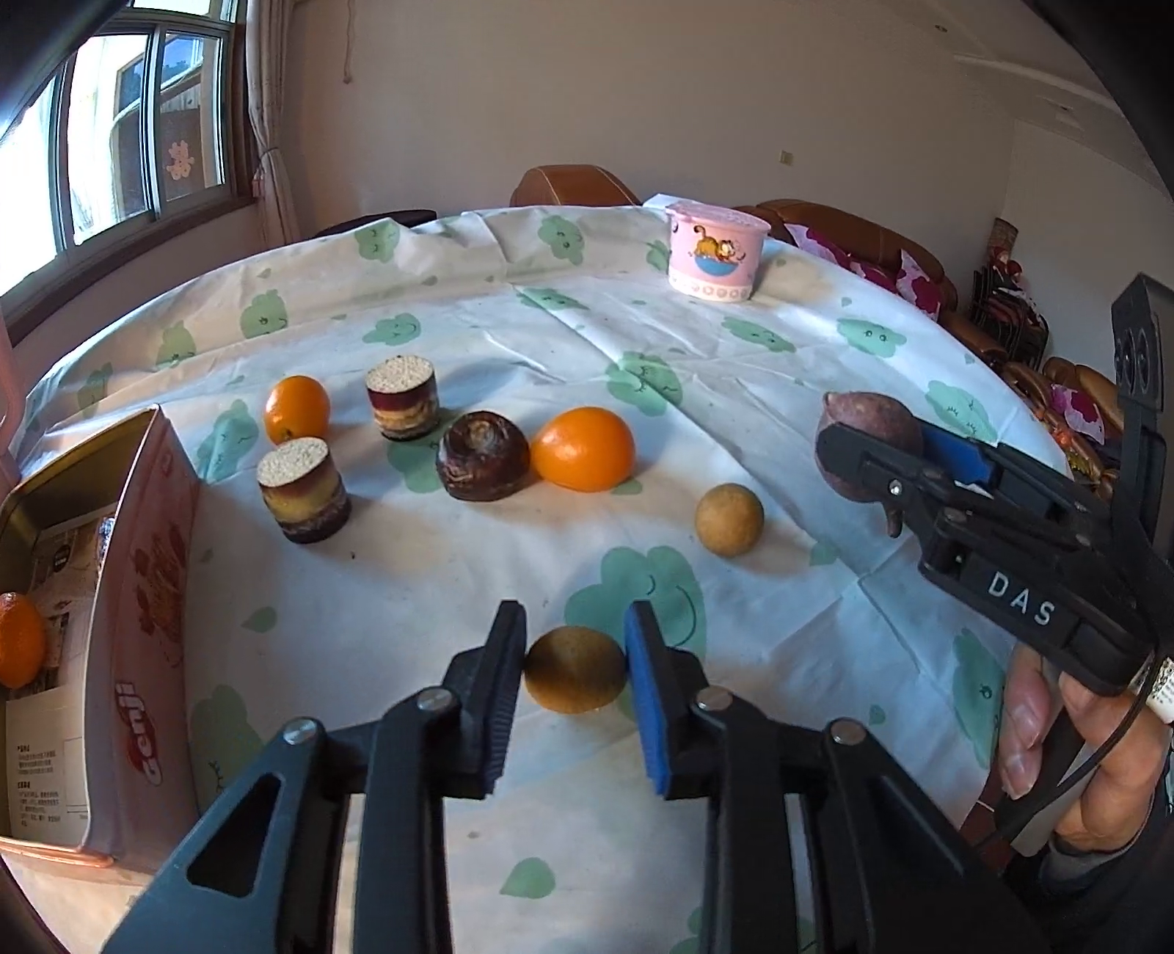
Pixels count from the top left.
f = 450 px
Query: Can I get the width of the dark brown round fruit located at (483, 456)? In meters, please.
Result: 0.036 m
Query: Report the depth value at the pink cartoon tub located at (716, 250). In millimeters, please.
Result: 343 mm
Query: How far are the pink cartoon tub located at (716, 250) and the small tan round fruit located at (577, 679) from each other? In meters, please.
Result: 0.381 m
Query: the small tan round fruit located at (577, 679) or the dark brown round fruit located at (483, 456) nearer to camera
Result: the small tan round fruit
